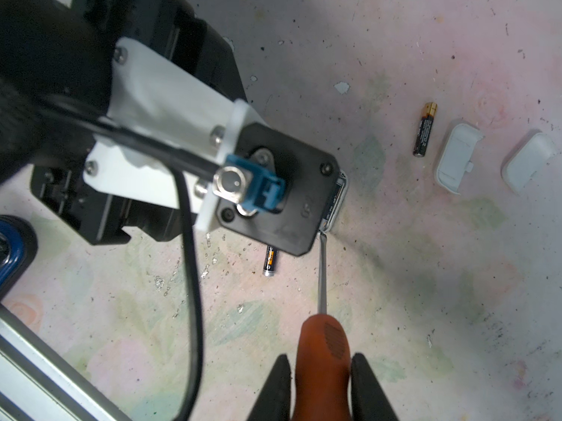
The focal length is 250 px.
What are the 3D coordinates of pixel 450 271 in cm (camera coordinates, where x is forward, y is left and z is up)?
(21.5, -15.9, -5.3)

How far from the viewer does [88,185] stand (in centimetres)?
12.1

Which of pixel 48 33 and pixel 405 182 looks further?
pixel 405 182

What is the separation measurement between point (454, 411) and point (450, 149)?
23.3 cm

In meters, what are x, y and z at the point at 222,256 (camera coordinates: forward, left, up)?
(0.219, 0.046, -0.036)

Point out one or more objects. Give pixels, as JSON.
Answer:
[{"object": "screwdriver", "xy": [323, 345]}]

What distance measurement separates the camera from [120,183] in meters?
0.10

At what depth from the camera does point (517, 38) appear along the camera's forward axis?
215mm

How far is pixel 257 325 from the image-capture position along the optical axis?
0.22 m

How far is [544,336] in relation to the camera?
21.3cm

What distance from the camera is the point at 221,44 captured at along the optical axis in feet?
0.41

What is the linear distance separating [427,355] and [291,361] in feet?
0.42

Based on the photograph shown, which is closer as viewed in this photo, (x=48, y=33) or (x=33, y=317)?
(x=48, y=33)

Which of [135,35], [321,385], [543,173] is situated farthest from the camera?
[543,173]

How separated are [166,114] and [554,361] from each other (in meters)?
0.38

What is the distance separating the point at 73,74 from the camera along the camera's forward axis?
9.5cm

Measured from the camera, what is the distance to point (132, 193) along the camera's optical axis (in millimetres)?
102

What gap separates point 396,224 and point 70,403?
30.0 cm
